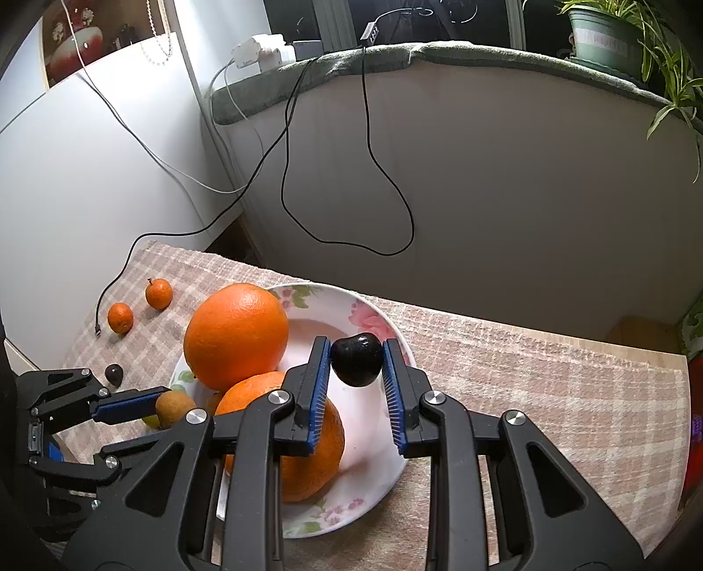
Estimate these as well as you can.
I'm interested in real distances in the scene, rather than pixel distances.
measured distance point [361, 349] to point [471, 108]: 35.1 cm
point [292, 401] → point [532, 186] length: 41.8 cm
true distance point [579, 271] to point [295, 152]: 57.8 cm
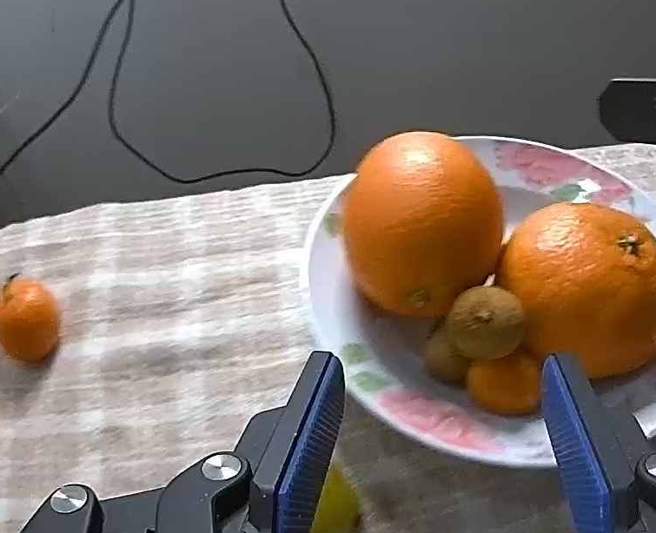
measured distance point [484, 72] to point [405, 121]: 10.7 cm
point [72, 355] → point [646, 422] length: 24.2 cm
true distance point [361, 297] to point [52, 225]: 19.5 cm
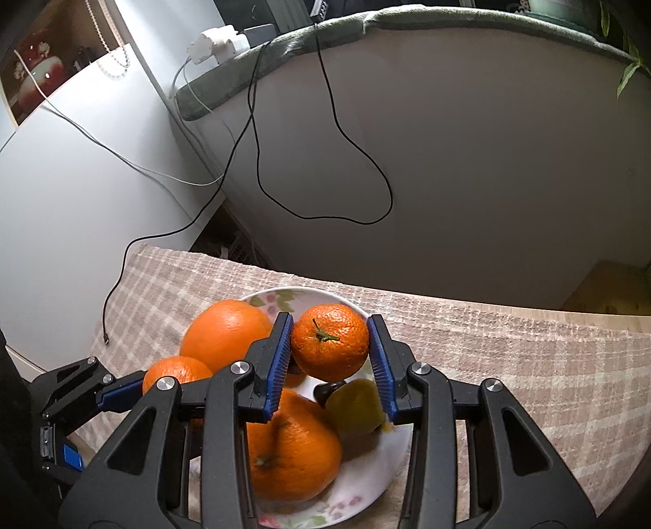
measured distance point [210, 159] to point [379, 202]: 40.6 cm
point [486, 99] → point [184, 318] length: 46.9 cm
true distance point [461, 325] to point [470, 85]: 29.6 cm
